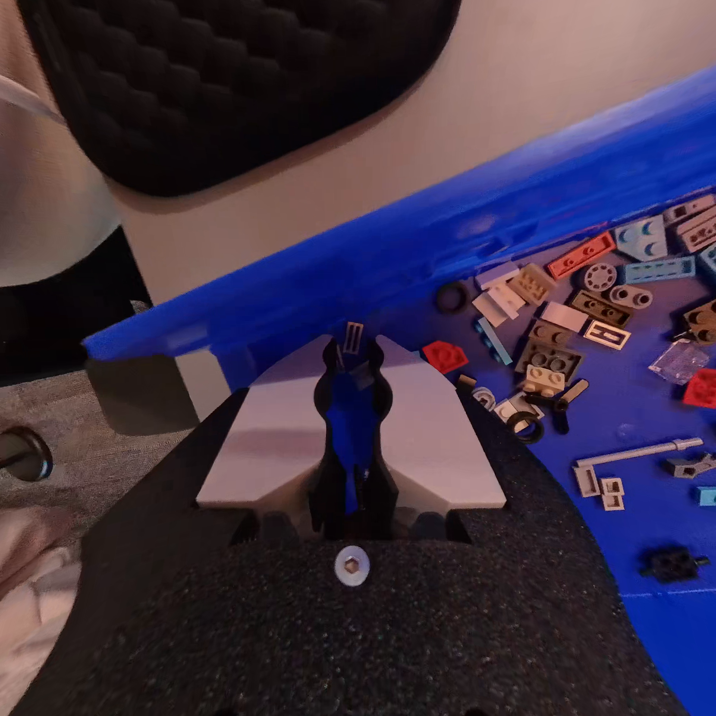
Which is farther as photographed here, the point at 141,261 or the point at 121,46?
the point at 141,261

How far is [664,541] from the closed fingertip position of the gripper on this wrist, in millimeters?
181

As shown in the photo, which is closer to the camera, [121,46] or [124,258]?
[121,46]

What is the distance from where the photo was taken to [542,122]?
4.70 inches

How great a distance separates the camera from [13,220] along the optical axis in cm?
19.4

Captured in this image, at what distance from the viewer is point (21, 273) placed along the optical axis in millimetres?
229

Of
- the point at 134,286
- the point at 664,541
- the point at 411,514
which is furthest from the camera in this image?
the point at 134,286

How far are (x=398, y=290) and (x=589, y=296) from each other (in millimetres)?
86

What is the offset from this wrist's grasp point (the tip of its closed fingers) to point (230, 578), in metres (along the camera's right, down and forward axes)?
(-0.019, 0.044, -0.096)

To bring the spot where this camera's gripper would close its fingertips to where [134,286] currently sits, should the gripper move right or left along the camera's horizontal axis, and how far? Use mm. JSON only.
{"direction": "left", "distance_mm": 251}

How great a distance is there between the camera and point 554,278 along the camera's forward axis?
0.127m

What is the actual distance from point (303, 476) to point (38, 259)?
0.297m

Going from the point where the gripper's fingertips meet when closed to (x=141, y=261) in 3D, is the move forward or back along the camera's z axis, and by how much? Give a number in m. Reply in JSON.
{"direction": "forward", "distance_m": 0.020}

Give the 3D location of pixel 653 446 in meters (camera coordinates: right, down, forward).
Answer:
(0.133, 0.040, 0.135)

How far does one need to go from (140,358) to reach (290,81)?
0.262 metres

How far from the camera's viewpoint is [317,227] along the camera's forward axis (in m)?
0.144

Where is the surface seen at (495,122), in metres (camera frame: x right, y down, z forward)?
(0.056, -0.096, 0.122)

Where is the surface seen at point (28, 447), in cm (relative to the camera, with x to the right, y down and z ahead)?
(-131.5, 35.8, 119.8)

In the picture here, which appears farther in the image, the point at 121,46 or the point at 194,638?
the point at 121,46

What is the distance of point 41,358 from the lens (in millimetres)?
311

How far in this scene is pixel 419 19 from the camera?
0.105m

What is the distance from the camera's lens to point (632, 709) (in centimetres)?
3.8

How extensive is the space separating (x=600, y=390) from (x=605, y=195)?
0.107m

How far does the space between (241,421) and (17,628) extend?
226mm

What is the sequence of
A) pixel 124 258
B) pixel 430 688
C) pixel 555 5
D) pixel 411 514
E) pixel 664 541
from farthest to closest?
pixel 124 258 > pixel 664 541 > pixel 555 5 > pixel 411 514 > pixel 430 688

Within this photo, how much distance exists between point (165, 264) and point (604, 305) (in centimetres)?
21.5

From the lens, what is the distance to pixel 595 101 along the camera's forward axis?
0.377ft
